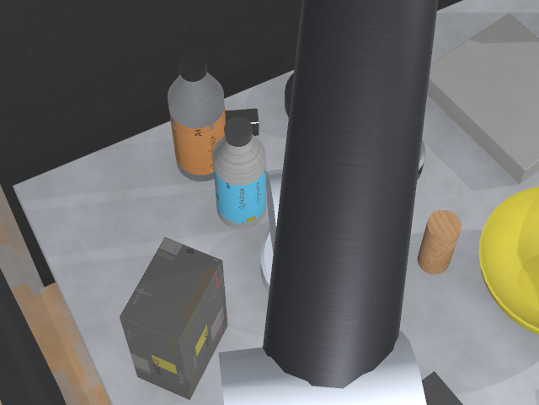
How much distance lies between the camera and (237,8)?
154.0 cm

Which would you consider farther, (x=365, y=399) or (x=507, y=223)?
(x=507, y=223)

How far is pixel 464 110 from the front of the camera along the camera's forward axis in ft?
4.21

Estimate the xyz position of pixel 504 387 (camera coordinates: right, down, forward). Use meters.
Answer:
(0.258, 0.203, 1.136)

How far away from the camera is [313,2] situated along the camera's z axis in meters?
0.62

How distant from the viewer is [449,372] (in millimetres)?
1145

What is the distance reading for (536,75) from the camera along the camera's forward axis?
1310mm

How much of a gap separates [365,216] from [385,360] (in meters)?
0.09

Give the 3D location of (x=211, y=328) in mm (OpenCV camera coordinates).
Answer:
(-61, 134, 1099)

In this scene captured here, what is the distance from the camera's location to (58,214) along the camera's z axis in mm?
1244

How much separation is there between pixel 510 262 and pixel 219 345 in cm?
35.2

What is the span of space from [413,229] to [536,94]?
0.794 ft

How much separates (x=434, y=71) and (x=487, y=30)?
0.10m

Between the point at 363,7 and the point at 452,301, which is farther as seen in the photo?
the point at 452,301

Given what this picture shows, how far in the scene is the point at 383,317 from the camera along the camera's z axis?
2.015ft

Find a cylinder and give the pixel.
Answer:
(439, 241)

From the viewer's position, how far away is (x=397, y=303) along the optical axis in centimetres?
62.4

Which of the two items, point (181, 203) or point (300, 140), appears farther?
point (181, 203)
